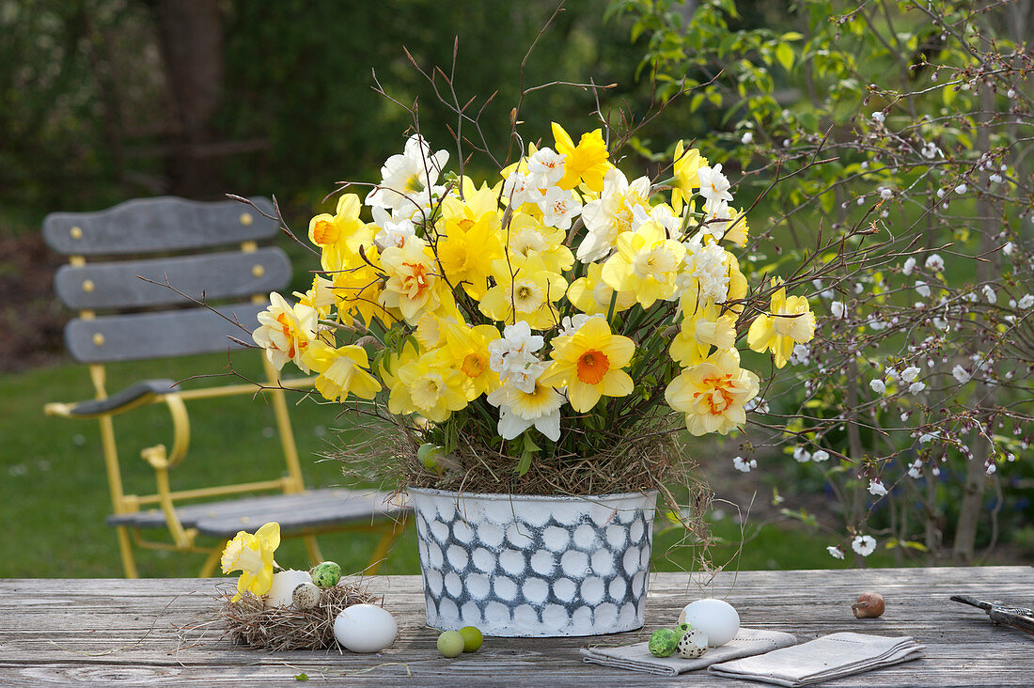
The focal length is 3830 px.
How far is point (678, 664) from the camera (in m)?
3.597
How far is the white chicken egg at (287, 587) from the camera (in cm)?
369.6
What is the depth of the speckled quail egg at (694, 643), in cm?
359.2
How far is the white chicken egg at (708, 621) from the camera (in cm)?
363.9
